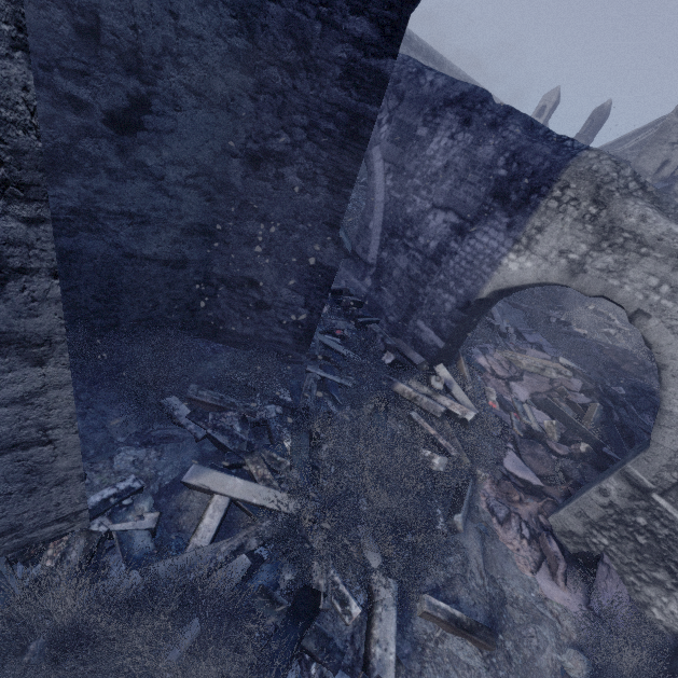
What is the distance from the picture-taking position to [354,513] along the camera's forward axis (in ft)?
12.7

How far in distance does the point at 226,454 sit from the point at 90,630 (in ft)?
5.81

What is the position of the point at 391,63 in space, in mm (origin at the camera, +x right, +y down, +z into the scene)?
(545, -2843, 3539)

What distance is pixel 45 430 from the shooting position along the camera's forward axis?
6.95 feet

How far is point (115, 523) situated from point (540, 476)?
6.07 meters

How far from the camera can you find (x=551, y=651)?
12.2ft

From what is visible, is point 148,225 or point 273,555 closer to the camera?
point 273,555

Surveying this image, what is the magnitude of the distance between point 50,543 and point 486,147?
7021mm

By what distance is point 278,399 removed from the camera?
4898 millimetres

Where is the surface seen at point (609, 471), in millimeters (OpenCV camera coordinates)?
(3613, 1769, 4619)

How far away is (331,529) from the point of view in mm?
3545

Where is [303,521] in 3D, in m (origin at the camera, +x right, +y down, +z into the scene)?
(-0.37, 1.91, 3.62)

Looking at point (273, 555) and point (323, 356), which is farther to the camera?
point (323, 356)

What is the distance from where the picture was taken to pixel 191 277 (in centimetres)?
479

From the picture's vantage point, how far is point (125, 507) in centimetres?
321

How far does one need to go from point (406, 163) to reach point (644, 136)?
2635 cm

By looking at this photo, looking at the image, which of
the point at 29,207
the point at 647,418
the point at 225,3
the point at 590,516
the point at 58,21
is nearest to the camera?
the point at 29,207

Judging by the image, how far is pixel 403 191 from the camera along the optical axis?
21.5ft

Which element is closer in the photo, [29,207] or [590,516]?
[29,207]

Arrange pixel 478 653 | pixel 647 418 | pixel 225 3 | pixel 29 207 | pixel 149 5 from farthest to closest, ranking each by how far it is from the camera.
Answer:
pixel 647 418 > pixel 478 653 > pixel 225 3 > pixel 149 5 > pixel 29 207

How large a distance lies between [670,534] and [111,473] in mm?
6162

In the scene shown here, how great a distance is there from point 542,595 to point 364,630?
2.44 m

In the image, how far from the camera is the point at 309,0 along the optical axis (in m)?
3.29
